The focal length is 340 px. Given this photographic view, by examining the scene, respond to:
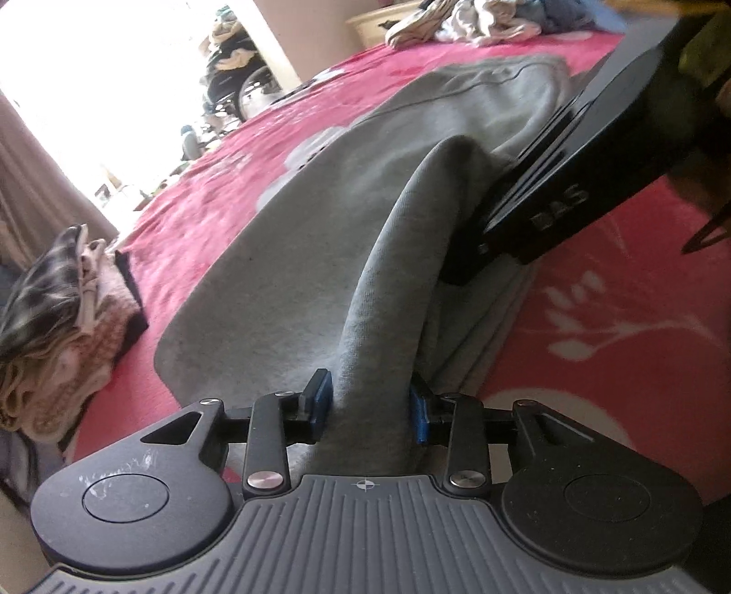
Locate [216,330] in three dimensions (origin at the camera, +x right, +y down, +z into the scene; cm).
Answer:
(-10.4, 2.1, 22.1)

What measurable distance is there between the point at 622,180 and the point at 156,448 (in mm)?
139

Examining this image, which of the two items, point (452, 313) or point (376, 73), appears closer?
point (452, 313)

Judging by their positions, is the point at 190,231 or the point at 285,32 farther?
the point at 285,32

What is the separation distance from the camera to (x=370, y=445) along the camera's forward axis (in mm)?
122

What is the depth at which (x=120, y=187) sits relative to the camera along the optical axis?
61.23 inches

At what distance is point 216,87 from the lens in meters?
1.639

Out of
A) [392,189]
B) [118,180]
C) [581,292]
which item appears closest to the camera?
[581,292]

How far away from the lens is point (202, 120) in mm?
1901

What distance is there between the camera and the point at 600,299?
0.162 metres

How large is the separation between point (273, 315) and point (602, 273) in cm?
21.3

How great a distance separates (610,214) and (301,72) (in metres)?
1.783

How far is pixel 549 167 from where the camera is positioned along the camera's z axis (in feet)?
0.308

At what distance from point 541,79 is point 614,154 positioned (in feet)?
0.845

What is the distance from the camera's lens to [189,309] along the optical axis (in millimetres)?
223

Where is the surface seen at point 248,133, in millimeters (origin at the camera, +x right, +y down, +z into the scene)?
(-244, -345, 619)

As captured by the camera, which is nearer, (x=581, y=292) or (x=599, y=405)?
(x=599, y=405)

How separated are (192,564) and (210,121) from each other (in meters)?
2.357

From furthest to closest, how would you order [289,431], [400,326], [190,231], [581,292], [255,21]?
[255,21] > [190,231] > [581,292] > [400,326] > [289,431]

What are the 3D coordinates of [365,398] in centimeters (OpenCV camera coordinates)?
(-0.1, 3.6, 12.4)

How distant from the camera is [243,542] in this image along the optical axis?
0.141ft

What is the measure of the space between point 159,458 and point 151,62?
287.8 cm

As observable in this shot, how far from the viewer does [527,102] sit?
0.251m
